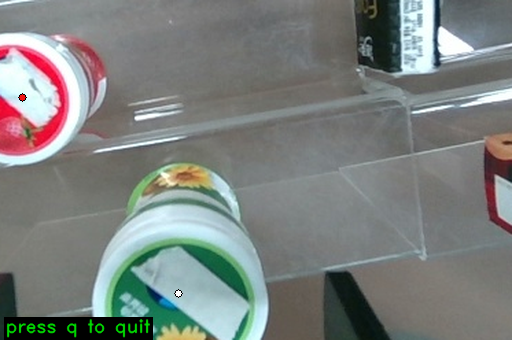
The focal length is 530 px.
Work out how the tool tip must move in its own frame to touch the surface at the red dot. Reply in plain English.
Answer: 6.4 centimetres to the left, 4.5 centimetres up and 6.4 centimetres forward to reach the surface at the red dot.
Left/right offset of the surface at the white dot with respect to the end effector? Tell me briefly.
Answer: Looks like 0.2 centimetres to the right.
